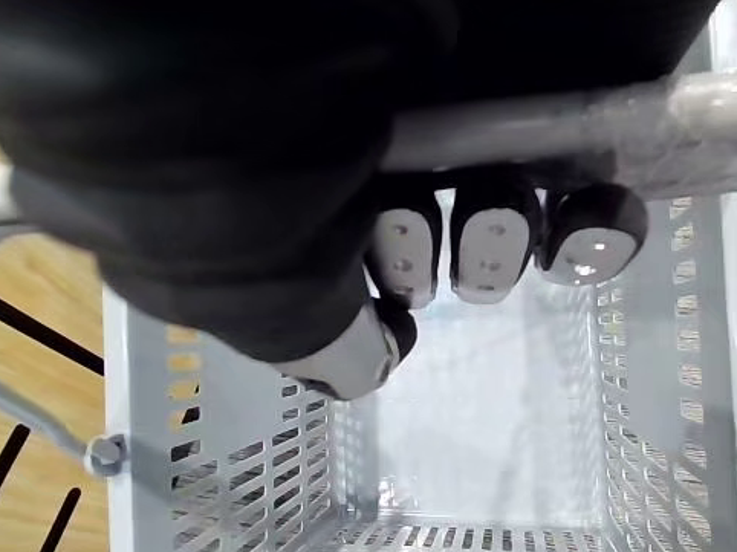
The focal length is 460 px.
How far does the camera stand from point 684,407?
0.16 metres

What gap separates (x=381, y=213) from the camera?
0.257ft

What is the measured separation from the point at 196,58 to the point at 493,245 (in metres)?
0.06

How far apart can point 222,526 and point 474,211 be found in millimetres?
245

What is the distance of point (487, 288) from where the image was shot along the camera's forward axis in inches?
3.74

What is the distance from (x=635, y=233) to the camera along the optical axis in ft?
0.25

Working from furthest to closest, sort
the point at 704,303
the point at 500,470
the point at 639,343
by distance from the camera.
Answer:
the point at 500,470 > the point at 639,343 > the point at 704,303

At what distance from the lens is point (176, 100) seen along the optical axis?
0.143ft

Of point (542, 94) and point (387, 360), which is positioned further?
point (387, 360)

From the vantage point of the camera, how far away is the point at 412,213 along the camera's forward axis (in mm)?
80

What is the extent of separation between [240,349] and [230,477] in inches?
8.48

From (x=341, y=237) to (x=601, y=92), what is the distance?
4.2cm

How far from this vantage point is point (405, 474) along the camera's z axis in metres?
0.35

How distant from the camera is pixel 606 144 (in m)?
0.07

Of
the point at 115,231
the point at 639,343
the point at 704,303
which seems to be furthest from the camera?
the point at 639,343

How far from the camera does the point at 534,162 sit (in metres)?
0.07

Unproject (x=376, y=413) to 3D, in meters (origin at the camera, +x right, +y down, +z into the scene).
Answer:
(0.007, 0.111, 0.363)

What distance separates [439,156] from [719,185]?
0.05 m

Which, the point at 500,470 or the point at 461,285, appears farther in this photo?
the point at 500,470

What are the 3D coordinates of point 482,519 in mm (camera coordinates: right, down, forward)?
(83, 178, 320)

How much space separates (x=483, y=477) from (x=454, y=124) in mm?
318

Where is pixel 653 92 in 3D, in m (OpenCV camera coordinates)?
(0.039, -0.025, 0.064)
